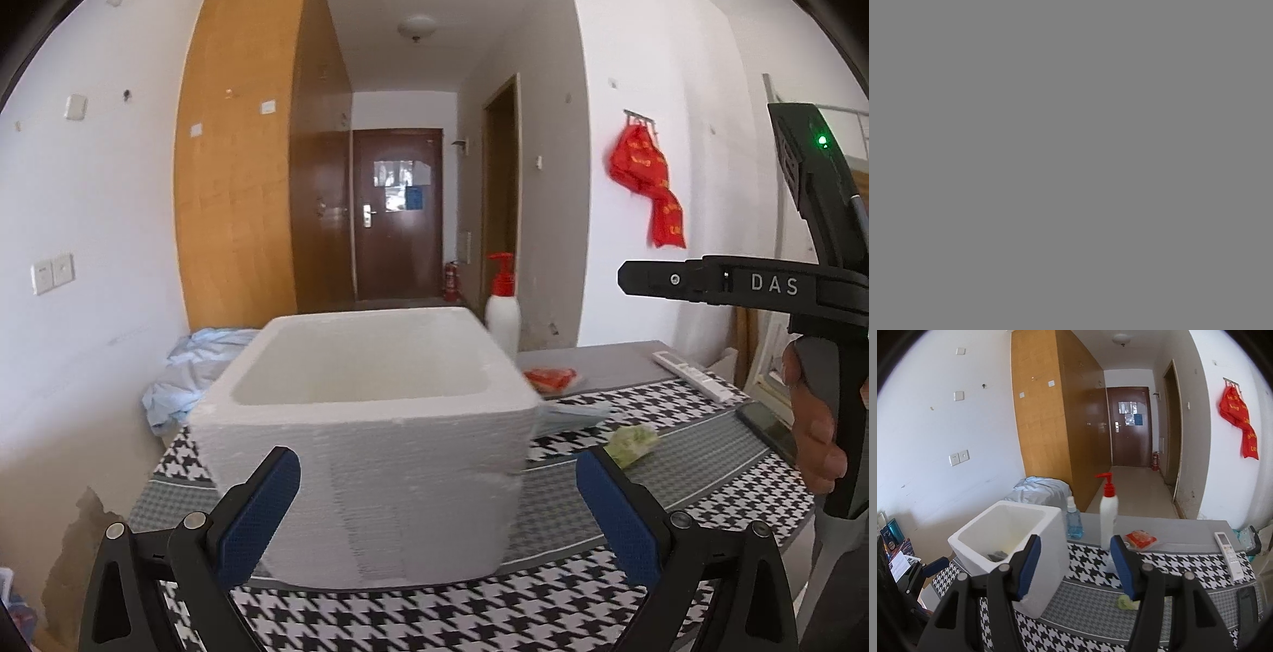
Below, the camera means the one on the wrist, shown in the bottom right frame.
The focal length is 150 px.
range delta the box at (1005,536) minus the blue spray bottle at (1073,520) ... -0.074 metres
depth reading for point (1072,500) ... 0.396 metres
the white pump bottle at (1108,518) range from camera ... 0.336 metres
